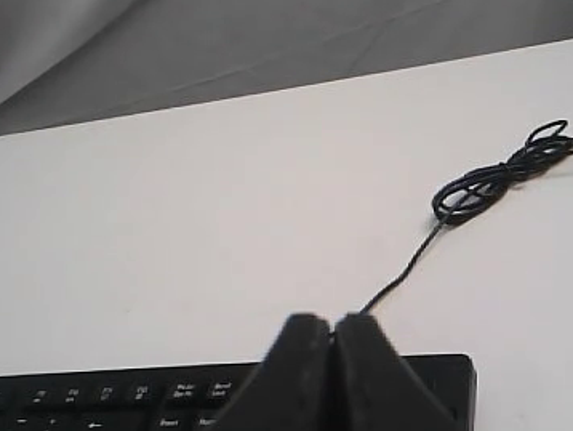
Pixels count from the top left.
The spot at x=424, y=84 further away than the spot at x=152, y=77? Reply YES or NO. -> NO
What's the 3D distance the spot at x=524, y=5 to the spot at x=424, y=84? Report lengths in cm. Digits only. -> 53.0
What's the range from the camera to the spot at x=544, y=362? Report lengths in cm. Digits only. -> 36.8
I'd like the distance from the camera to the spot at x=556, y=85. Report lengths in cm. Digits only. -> 59.1
